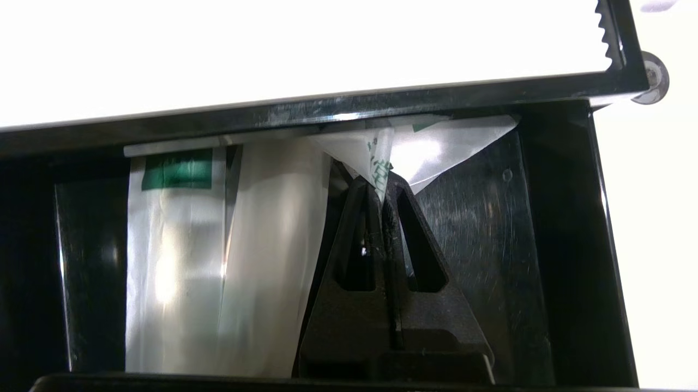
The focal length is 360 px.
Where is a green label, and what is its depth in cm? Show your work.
Position in the image: (175, 169)
Opposite edges: (145, 170), (211, 168)
Apparent span = sqrt((211 - 145)**2 + (170 - 168)**2) = 66 px
True span ~ 2.4 cm
Depth = focal length * true span / apparent span = 360 * 2.4 / 66 = 13.1 cm
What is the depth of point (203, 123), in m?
0.097
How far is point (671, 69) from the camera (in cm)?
35.0
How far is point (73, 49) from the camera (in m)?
0.097
